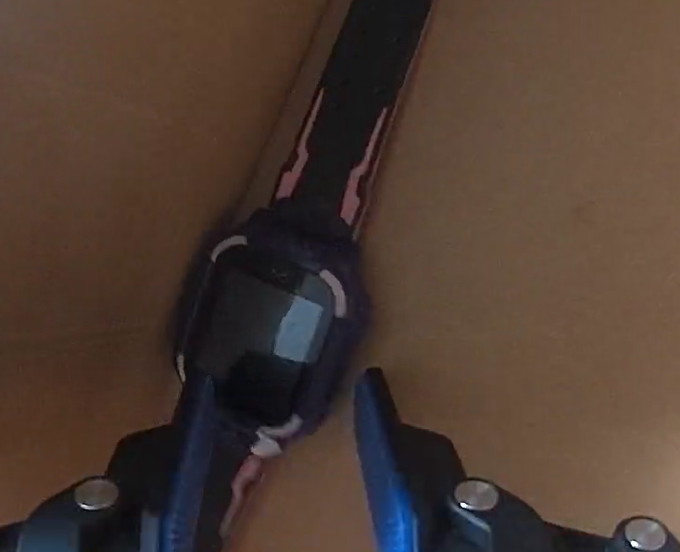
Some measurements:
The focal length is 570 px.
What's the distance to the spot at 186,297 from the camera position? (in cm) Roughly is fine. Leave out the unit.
15
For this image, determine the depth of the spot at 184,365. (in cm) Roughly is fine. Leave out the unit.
15
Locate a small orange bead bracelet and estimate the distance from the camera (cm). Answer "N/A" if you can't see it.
N/A
